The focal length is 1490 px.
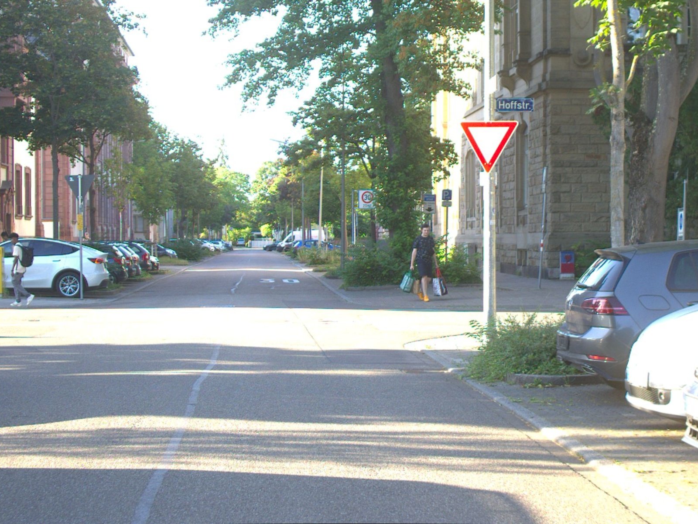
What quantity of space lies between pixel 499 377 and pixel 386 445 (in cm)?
532

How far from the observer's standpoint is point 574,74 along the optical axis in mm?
46175

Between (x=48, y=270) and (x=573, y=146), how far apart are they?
16.7 meters

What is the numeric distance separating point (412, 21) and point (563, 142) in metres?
8.78

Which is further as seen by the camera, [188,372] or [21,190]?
[21,190]

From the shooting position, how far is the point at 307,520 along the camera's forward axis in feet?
26.5

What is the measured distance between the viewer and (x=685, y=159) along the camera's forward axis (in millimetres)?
37984

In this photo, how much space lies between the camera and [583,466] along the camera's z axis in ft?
34.2

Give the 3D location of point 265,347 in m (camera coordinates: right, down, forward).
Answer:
(-1.17, 1.19, 20.94)

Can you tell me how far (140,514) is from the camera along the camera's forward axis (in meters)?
8.24

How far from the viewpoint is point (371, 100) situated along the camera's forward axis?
180 feet

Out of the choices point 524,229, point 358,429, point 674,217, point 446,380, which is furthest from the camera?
point 524,229

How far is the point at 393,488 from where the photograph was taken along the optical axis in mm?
9025

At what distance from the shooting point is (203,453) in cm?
1054

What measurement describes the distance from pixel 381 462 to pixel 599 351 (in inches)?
144

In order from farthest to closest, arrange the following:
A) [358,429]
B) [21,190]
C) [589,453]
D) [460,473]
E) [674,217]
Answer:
[21,190] > [674,217] > [358,429] > [589,453] > [460,473]

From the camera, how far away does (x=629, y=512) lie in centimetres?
850

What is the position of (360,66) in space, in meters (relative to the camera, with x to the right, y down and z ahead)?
(0.38, -6.29, 48.38)

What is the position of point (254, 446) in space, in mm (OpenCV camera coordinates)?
(-686, 1336, 10879)

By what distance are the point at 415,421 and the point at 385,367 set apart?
18.1ft

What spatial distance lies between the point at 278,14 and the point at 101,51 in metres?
6.12

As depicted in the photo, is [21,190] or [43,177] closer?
[21,190]

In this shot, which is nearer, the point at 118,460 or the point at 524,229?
the point at 118,460
